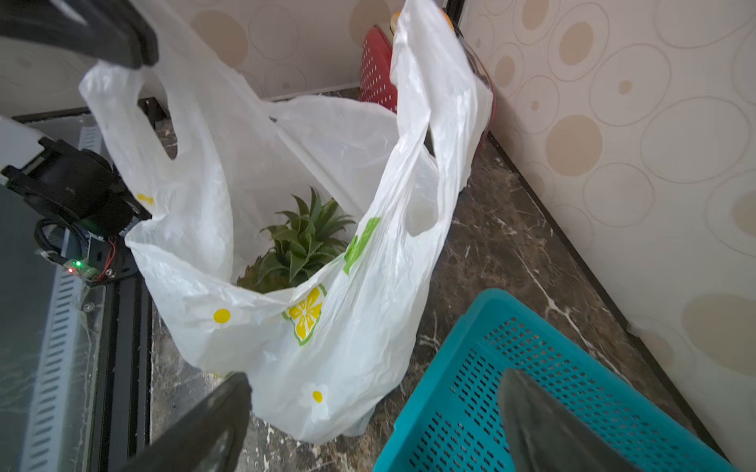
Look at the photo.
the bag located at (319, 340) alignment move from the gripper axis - left 5.2 centimeters, down 9.3 centimeters
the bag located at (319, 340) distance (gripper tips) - 15.1 centimeters
